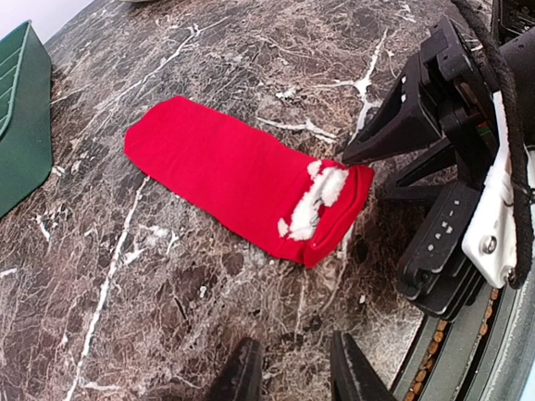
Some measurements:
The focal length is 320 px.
Assuming the red sock stays put, should the green tray at (x=25, y=63) be carried down or up in the picture to reach it? Answer: Down.
Does the gripper move away from the green tray at (x=25, y=63) when it travels right? Return a boolean. Answer: True
Moving the green tray at (x=25, y=63) horizontally to reach the red sock: right or left? Answer: Right.
